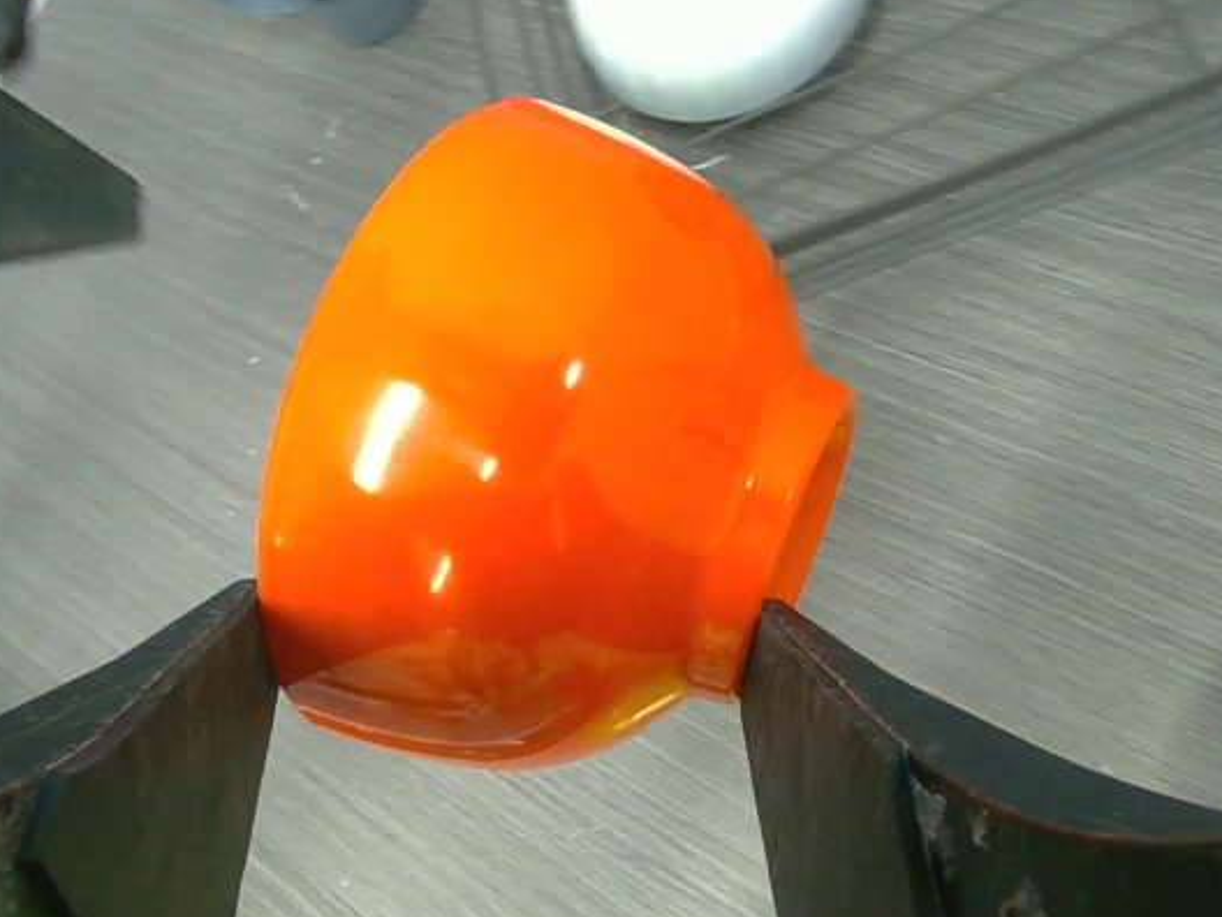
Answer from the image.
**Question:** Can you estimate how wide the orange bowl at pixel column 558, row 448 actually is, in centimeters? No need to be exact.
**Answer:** 8 centimeters, roughly.

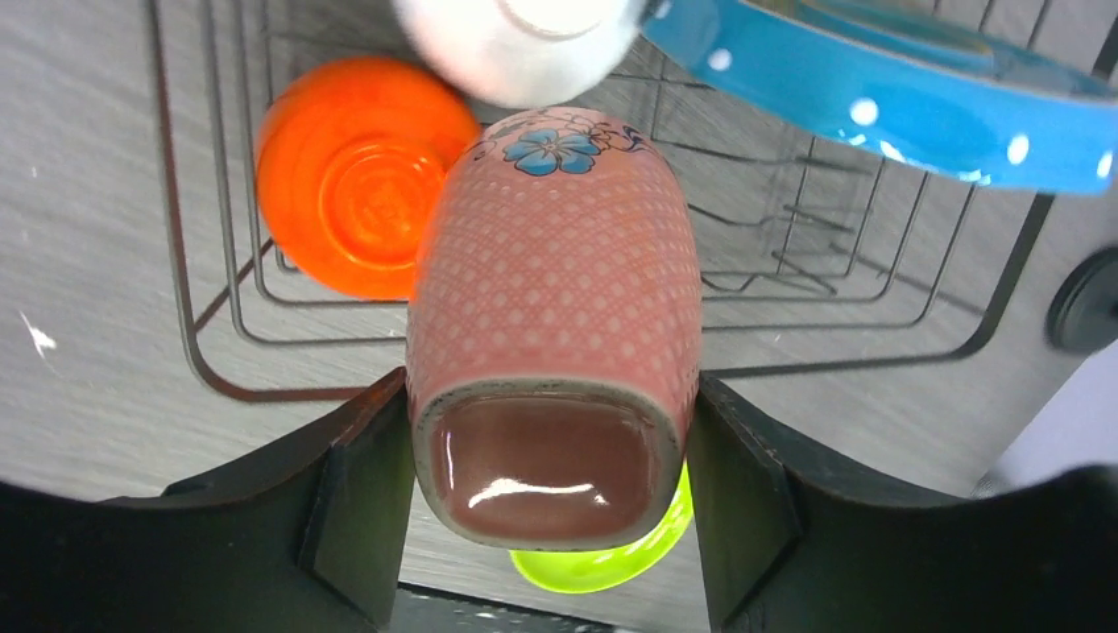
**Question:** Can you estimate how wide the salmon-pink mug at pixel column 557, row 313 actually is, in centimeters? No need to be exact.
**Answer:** 6 centimeters, roughly.

